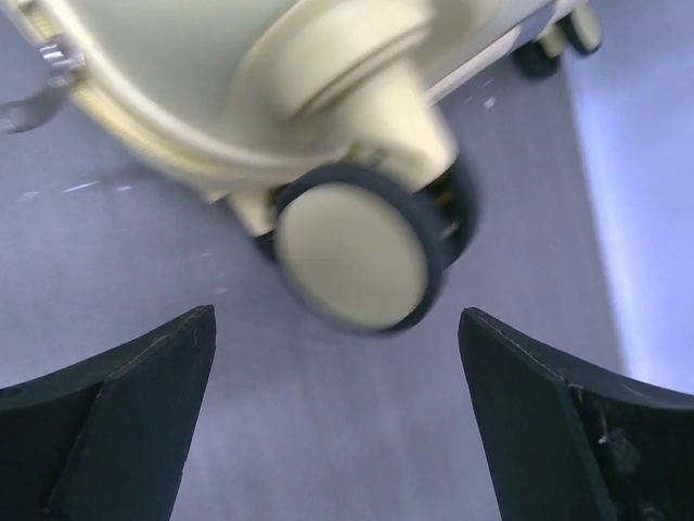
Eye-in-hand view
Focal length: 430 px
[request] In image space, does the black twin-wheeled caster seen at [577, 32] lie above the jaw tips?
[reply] yes
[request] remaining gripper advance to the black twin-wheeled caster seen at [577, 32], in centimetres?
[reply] 30.9 cm
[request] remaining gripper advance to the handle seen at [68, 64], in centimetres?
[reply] 5.7 cm
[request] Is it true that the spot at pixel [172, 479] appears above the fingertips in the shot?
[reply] no
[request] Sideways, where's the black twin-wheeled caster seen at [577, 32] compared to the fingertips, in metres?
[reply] right by 0.208 m
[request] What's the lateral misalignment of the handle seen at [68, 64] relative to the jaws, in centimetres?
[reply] left by 8.8 cm
